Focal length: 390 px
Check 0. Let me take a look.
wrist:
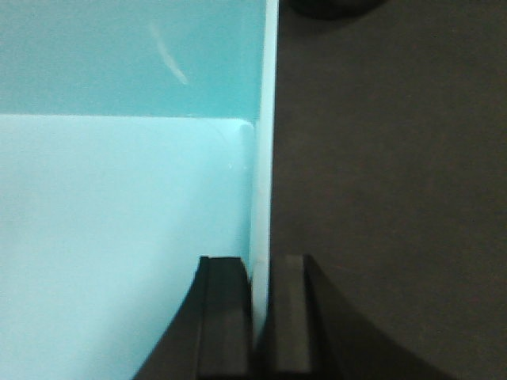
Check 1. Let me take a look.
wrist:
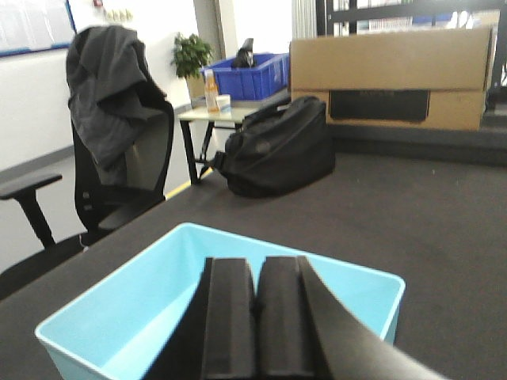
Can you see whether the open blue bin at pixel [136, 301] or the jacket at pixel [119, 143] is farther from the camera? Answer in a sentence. Of the open blue bin at pixel [136, 301] and the jacket at pixel [119, 143], the one farther from the camera is the jacket.
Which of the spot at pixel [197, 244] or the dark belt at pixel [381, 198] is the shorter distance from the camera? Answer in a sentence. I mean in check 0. In the depth comparison of the spot at pixel [197, 244] and the dark belt at pixel [381, 198], the closer one is the spot at pixel [197, 244].
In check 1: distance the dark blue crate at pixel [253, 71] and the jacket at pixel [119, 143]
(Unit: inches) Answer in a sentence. The distance of the dark blue crate at pixel [253, 71] from the jacket at pixel [119, 143] is about 32.8 inches.
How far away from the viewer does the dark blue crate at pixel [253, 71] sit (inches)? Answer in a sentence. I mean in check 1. The z-distance from the camera to the dark blue crate at pixel [253, 71] is 77.9 inches.
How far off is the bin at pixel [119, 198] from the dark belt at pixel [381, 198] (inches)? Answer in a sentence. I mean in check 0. The 3D distance between the dark belt at pixel [381, 198] and the bin at pixel [119, 198] comes to 14.3 inches.
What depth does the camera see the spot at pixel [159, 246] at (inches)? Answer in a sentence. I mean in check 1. Seen from the camera, the spot at pixel [159, 246] lies at a depth of 21.6 inches.
